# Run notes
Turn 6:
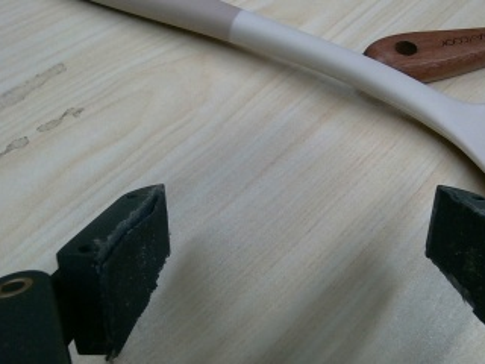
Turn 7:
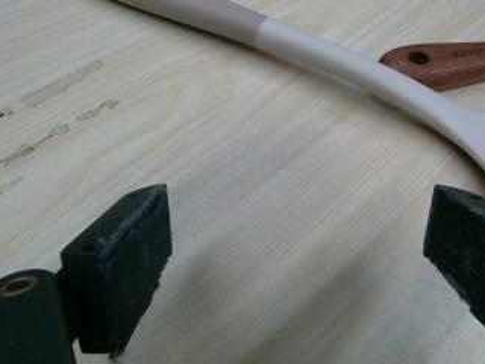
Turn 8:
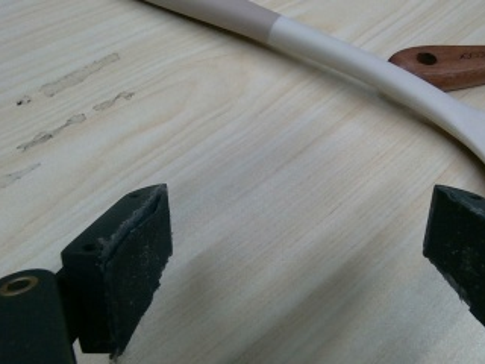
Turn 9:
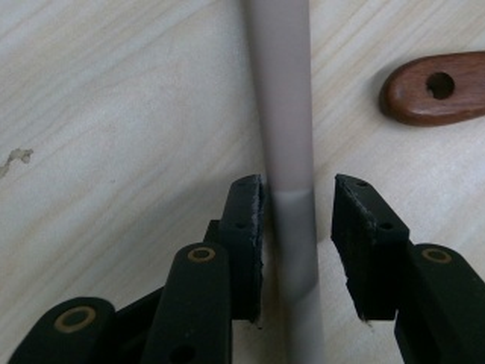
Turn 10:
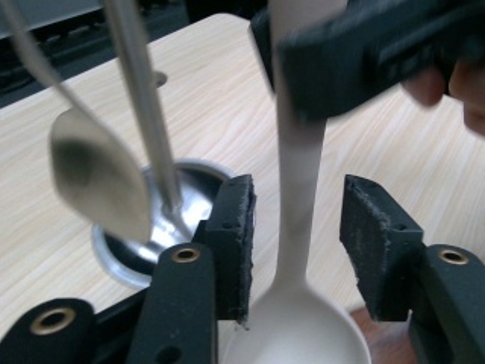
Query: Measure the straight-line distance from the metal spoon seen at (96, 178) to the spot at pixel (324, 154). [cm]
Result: 25.9 centimetres or so.
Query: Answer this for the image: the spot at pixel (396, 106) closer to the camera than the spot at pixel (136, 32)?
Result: no
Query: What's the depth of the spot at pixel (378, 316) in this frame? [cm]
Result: I'd estimate 7.9 centimetres.
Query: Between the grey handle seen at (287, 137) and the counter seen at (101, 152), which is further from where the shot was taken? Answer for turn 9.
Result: My answer is the counter.
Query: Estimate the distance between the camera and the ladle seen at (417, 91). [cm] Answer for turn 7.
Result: About 13.3 centimetres.
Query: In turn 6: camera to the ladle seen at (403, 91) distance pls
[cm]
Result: Maybe 12.4 centimetres.
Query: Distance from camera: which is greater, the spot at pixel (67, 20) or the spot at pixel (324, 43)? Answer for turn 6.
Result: The spot at pixel (67, 20) lies farther out.
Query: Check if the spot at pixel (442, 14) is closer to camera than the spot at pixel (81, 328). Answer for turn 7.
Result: no
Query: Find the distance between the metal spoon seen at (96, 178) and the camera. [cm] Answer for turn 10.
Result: About 19.6 centimetres.
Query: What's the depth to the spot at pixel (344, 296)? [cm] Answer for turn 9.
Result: 11.7 centimetres or so.
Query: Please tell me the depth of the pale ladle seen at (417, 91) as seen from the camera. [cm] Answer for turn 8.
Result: About 13.7 centimetres.
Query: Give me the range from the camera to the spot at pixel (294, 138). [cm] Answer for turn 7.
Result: The camera is 14.2 centimetres from the spot at pixel (294, 138).
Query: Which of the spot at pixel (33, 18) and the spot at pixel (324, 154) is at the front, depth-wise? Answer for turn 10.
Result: The spot at pixel (324, 154), it seems.
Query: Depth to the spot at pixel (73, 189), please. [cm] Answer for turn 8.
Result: The camera is 13.6 centimetres from the spot at pixel (73, 189).
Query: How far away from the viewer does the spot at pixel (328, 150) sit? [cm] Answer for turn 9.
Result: Its depth is about 11.6 centimetres.
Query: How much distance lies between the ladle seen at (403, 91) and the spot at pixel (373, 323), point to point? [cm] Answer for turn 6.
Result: About 8.7 centimetres.
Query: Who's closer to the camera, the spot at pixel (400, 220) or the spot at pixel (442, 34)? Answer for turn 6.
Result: That would be the spot at pixel (400, 220).
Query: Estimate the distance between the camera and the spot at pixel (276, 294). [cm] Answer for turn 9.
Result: Roughly 10.4 centimetres from the viewpoint.
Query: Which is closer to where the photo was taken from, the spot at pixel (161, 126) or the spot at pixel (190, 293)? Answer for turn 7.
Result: The spot at pixel (190, 293).
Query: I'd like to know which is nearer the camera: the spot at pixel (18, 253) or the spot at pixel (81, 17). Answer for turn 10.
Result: Going with the spot at pixel (18, 253).
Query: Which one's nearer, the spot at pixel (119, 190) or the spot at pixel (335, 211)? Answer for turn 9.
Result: The spot at pixel (335, 211) is closest.
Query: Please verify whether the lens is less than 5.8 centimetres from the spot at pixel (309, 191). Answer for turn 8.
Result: no
